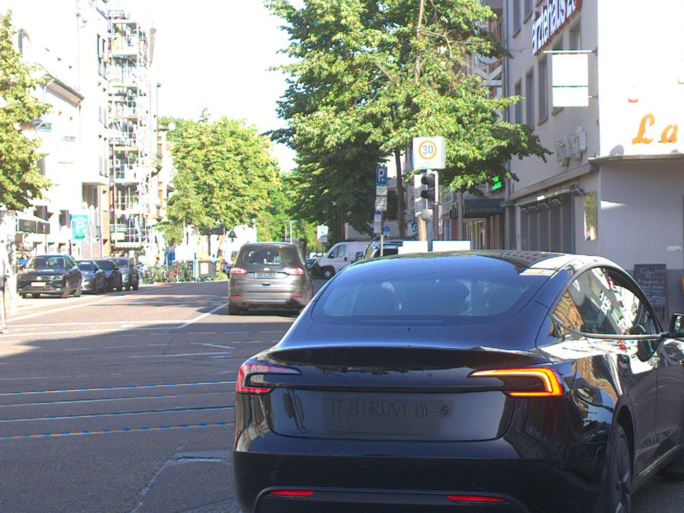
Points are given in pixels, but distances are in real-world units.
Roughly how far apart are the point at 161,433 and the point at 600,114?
26.2 metres

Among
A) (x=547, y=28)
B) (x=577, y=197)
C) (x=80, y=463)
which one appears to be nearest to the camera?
(x=80, y=463)

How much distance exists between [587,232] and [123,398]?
2622cm

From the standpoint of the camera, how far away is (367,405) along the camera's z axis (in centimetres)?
791

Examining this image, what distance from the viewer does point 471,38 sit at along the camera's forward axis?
135ft

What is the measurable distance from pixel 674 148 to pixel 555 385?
96.4 feet

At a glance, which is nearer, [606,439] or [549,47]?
[606,439]

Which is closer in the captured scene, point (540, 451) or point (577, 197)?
point (540, 451)

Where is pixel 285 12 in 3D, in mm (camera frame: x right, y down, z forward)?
(-1244, -5284, 40297)

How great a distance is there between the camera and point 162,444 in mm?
13359

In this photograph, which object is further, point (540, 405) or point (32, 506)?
point (32, 506)

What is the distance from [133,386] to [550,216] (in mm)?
32168

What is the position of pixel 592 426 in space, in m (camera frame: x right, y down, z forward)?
(1.09, 0.73, 8.01)

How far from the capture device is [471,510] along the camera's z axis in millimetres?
7757

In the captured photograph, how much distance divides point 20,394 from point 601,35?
2277cm

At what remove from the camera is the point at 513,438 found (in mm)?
7794

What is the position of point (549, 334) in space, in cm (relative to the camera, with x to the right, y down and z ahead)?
(93, 35, 826)

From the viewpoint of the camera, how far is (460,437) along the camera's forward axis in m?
7.81

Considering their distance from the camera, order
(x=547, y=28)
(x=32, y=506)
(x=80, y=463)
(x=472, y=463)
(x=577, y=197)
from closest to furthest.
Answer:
(x=472, y=463) < (x=32, y=506) < (x=80, y=463) < (x=577, y=197) < (x=547, y=28)

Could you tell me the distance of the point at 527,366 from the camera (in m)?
7.87

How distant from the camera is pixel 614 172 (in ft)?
122

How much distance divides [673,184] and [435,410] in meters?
29.5

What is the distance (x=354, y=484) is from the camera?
786cm
